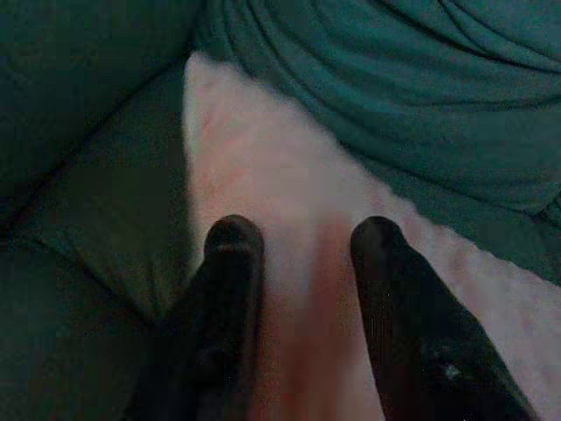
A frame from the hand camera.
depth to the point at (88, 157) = 0.27 metres
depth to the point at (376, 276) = 0.08 metres
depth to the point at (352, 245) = 0.10 metres
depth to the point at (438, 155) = 0.40 metres
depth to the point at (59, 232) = 0.24 metres
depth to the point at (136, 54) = 0.29 metres
